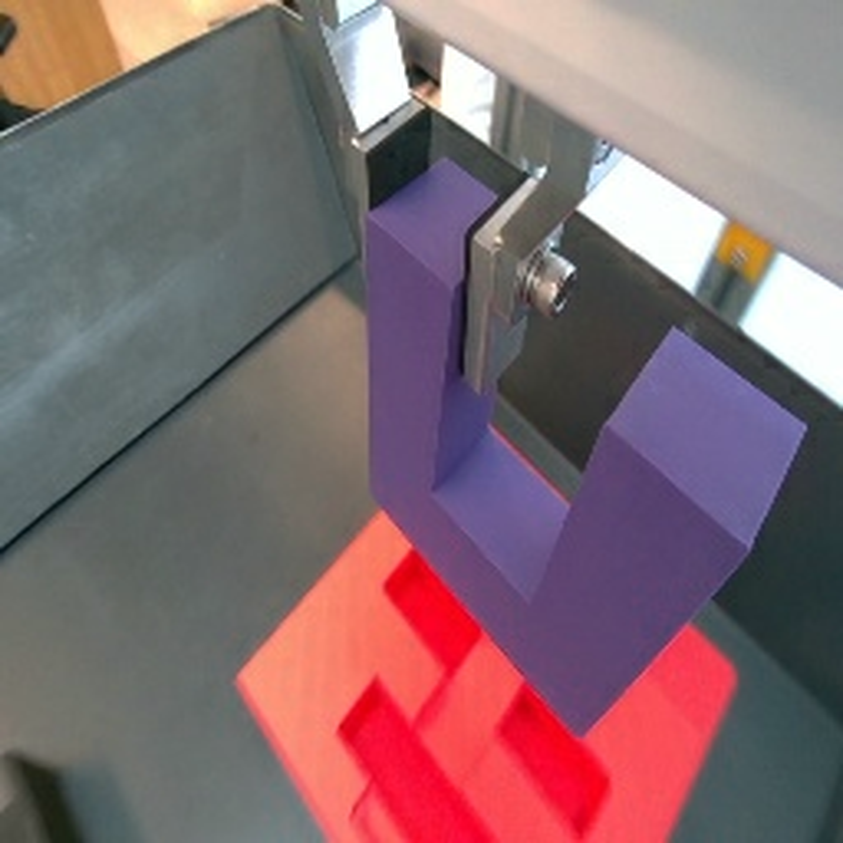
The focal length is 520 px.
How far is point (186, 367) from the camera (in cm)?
48.3
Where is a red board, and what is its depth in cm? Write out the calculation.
Position in the image: (419, 726)
Edges: (264, 644), (685, 795)
Apparent span = sqrt((685 - 264)^2 + (795 - 644)^2) = 447 px
Real span: about 26.7 cm
Distance = focal length * real span / apparent span = 520 * 26.7 / 447 = 31.1 cm
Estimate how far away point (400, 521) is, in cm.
19.8
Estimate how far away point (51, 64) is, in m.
1.484
